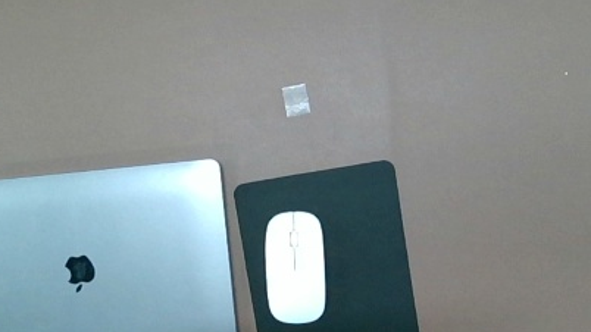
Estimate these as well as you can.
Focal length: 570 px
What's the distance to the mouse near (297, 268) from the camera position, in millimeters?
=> 568 mm.
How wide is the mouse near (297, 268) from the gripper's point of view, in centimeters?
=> 5.9 cm.
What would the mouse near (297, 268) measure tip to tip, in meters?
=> 0.112 m.
